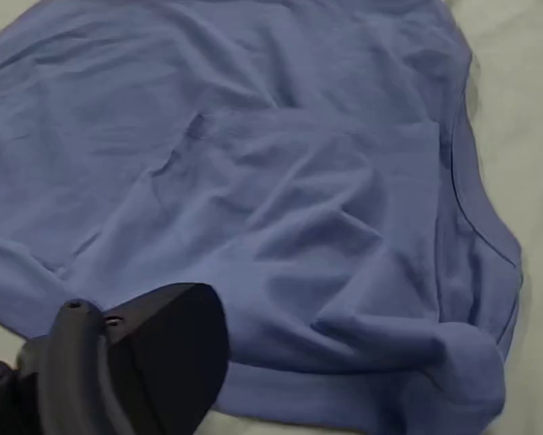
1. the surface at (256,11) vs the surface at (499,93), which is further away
the surface at (256,11)
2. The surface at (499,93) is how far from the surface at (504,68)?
1.7 in
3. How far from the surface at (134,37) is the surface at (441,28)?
12.9 in
